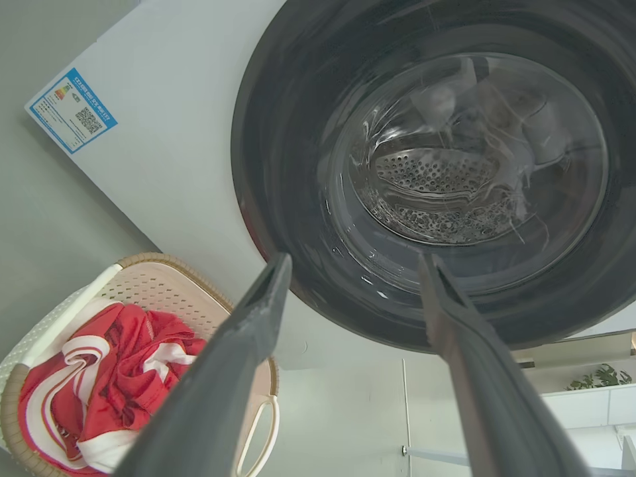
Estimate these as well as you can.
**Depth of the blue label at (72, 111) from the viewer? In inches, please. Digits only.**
15.7

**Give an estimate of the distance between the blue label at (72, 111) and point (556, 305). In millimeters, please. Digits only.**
629

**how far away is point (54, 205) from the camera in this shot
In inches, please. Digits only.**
18.5

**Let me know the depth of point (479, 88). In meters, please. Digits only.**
0.290

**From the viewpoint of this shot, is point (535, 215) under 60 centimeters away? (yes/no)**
yes

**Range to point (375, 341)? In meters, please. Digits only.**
0.472

